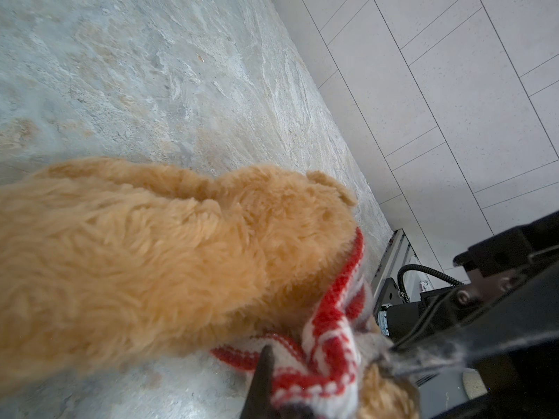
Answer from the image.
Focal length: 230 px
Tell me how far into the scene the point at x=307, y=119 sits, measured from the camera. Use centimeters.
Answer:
About 48.1 cm.
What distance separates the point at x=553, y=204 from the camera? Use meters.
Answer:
About 0.467 m.
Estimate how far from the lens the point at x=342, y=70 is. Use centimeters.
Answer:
About 60.6 cm.
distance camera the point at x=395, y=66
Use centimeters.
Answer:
About 54.6 cm.
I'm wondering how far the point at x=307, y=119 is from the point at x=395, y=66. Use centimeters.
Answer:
About 25.1 cm.
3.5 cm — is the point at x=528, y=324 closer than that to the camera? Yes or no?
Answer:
No.
